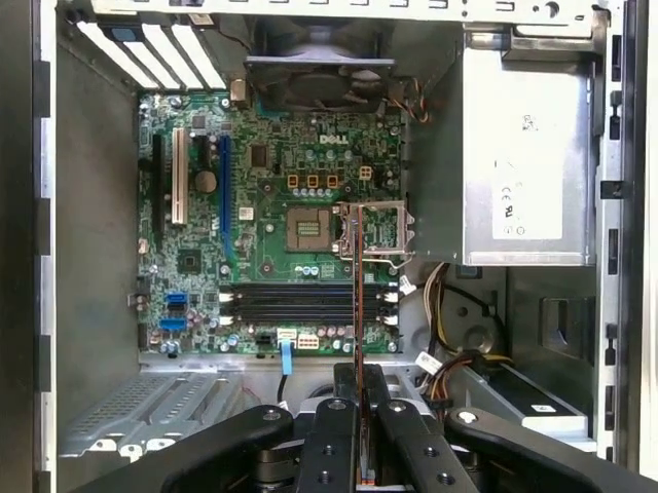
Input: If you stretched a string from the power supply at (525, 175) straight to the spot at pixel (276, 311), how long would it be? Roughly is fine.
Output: 9 inches
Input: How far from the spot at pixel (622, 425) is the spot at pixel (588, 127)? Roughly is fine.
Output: 7 inches
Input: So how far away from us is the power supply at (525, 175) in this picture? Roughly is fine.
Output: 10 inches
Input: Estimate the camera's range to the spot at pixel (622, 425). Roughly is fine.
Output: 9 inches
